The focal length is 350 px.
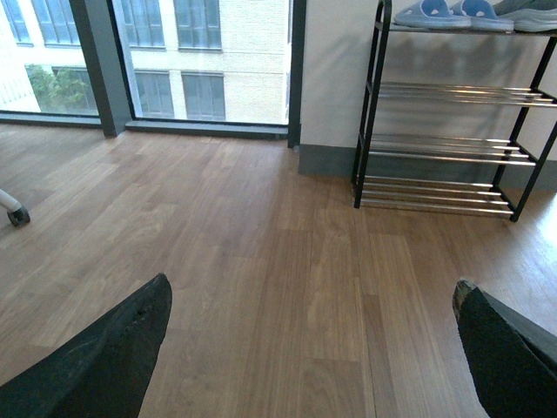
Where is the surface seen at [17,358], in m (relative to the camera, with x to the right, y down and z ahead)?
(-0.485, 0.269, 0.641)

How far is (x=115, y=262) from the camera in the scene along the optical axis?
0.864 meters

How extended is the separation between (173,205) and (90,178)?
392 mm

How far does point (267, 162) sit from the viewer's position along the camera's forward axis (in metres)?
1.360

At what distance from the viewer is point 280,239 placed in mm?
947

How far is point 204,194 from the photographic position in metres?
1.153

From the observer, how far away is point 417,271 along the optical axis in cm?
83.0

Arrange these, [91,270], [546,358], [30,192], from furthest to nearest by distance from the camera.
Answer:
1. [30,192]
2. [91,270]
3. [546,358]

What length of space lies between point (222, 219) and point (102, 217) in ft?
1.187

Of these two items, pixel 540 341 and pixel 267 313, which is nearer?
pixel 540 341

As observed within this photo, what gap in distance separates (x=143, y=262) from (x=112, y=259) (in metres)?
0.080

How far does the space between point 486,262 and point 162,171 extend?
1.082 meters

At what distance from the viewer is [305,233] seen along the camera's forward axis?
965mm

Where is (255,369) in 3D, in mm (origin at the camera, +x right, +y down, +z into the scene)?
(-41, 282, 627)

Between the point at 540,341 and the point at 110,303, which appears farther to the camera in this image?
the point at 110,303

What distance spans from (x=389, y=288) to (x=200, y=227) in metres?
0.533

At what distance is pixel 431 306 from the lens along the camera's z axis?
740mm

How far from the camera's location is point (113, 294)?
0.772m

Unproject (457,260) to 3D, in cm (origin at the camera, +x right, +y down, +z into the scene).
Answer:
(44.7, 11.7, 85.9)

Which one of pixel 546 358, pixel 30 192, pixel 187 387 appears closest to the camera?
pixel 546 358

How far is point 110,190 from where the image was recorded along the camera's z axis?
1.173 m

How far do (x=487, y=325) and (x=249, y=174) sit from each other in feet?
3.982

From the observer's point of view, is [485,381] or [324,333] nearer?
[485,381]
